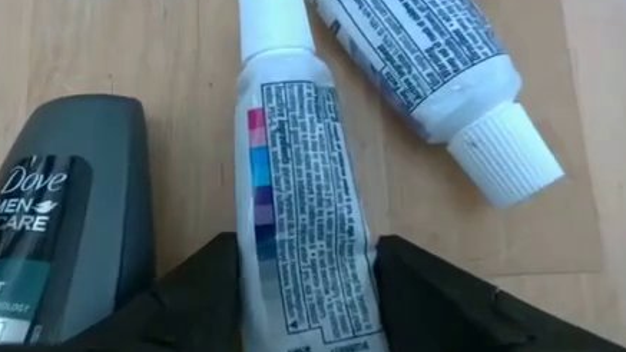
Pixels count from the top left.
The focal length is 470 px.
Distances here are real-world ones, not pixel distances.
| Euclidean pixel (x=456, y=192)–pixel (x=516, y=52) | 0.038 m. |
| pixel (x=364, y=9) camera distance | 0.102 m. |
| pixel (x=441, y=116) depth (from camera) | 0.098 m. |
| Euclidean distance pixel (x=364, y=9) to pixel (x=441, y=116) | 0.029 m. |
| pixel (x=516, y=52) z distance from camera | 0.118 m. |
